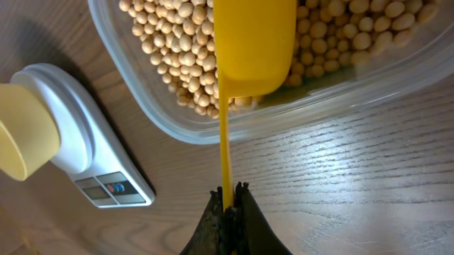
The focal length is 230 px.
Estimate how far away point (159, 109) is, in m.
0.136
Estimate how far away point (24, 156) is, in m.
0.238
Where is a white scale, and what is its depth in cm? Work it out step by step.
Pixel: (92, 158)
Edge pixels: (30, 65), (122, 207)
Apparent span = sqrt((122 - 30)^2 + (207 - 65)^2) = 169 px
Actual span: about 21.7 cm
Depth = focal length * actual span / apparent span = 230 * 21.7 / 169 = 29.5 cm
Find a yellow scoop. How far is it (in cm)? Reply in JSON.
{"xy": [254, 22], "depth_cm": 9.0}
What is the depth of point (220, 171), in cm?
23.7
